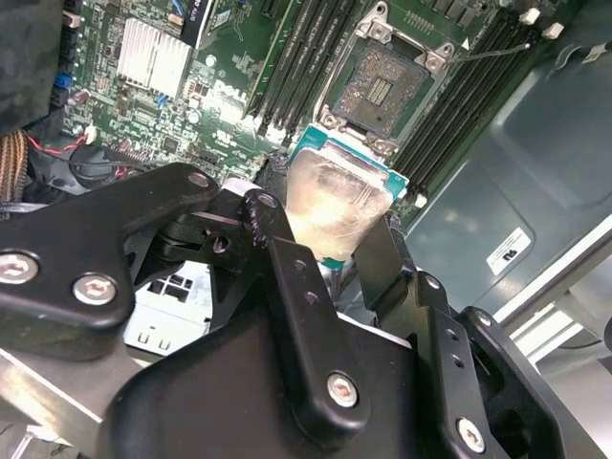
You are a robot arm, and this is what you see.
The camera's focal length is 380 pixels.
Want the finned heatsink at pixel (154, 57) farther from the image centre? Push it from which side, right or left? Right.
If the gripper is at the image centre, which way, left or right, must it move in the image to get away from the finned heatsink? Right.
